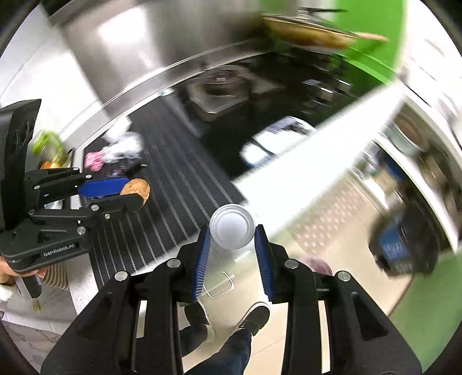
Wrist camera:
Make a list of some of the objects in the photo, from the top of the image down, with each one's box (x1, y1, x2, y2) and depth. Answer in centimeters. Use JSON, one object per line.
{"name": "black gas stove", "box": [174, 48, 380, 179], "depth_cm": 35.6}
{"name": "black striped mat", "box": [85, 97, 244, 288], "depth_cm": 28.1}
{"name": "clear plastic bag", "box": [101, 132, 143, 164], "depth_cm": 31.6}
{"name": "pink cloth", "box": [84, 151, 103, 172], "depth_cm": 30.9}

